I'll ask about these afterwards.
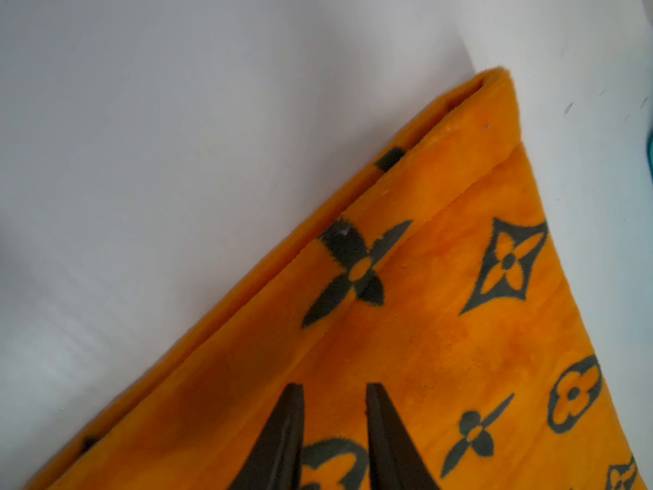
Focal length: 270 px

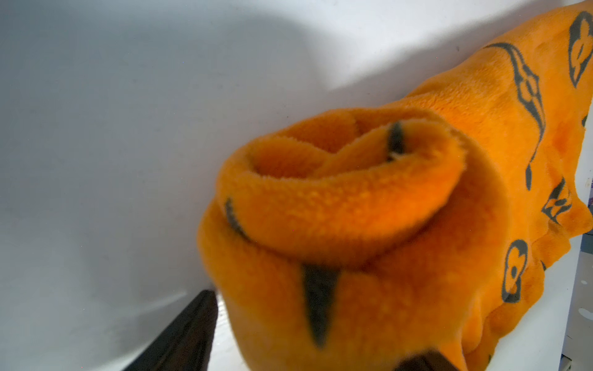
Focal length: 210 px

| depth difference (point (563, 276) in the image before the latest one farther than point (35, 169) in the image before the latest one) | 7.9 cm |
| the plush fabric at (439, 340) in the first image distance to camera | 13.8 cm |
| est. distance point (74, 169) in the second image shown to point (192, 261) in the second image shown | 5.1 cm |
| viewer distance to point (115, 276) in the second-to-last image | 10.3 cm |
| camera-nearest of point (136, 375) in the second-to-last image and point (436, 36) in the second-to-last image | Point (136, 375) in the second-to-last image |
